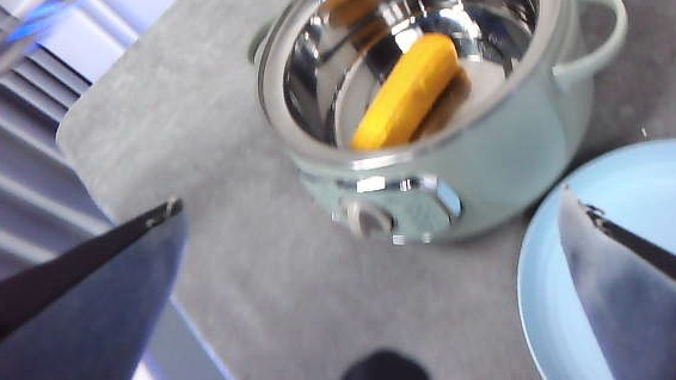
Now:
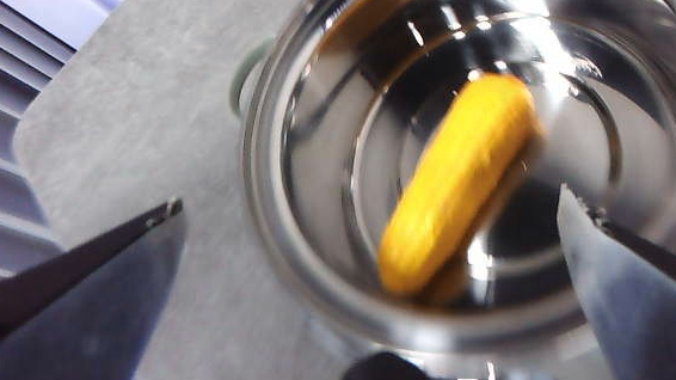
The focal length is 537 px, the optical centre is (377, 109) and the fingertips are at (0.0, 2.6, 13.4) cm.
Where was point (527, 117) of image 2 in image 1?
[452, 61]
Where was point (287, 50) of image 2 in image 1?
[293, 15]
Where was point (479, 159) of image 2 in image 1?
[417, 84]
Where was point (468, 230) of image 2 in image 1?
[412, 136]
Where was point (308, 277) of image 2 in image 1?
[304, 141]
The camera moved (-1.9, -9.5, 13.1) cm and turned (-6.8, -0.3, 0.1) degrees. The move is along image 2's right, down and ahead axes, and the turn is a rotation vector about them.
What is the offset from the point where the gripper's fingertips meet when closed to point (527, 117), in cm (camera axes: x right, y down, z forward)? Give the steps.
In image 1: (452, 61)
Lens distortion: small
With the camera's turn undone = (452, 61) rotated by (6.8, 0.3, -0.1) degrees = (456, -4)
Disparity in y = -4 − 117 = -121 px
Pixels from centre = -4 − 109 = -113 px
Depth = (focal length × move down − pixels from centre × move ahead) / disparity = (537 × (-9.5) − (-113) × 13.1) / (-121) = (-5101.5 − (-1480.3)) / (-121) = -3621.2 / (-121) = 29.9 cm
Right of the camera = (x − centre x) × depth / focal length = (527 − 377) × 29.9 / 537 = 8.4 cm
Down from the camera = (y − centre y) × depth / focal length = (117 − 109) × 29.9 / 537 = 0.4 cm
From the fingertips = (right, down, depth) − fingertips = (8.4, 0.4, 29.9) − (0.0, 2.6, 13.4) = (8.4, -2.2, 16.5) cm
Between the fingers? no
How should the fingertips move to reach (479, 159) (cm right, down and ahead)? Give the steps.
In image 1: (417, 84)
Lens distortion: small
With the camera's turn undone = (417, 84) rotated by (6.8, 0.3, -0.1) degrees = (420, 19)
Disparity in y = 19 − 159 = -140 px
Pixels from centre = 19 − 109 = -90 px
Depth = (focal length × move down − pixels from centre × move ahead) / disparity = (537 × (-9.5) − (-90) × 13.1) / (-140) = (-5101.5 − (-1179)) / (-140) = -3922.5 / (-140) = 28.0 cm
Right of the camera = (x − centre x) × depth / focal length = (479 − 377) × 28.0 / 537 = 5.3 cm
Down from the camera = (y − centre y) × depth / focal length = (159 − 109) × 28.0 / 537 = 2.6 cm
From the fingertips = (right, down, depth) − fingertips = (5.3, 2.6, 28.0) − (0.0, 2.6, 13.4) = (5.3, 0.0, 14.6) cm
Between the fingers? no
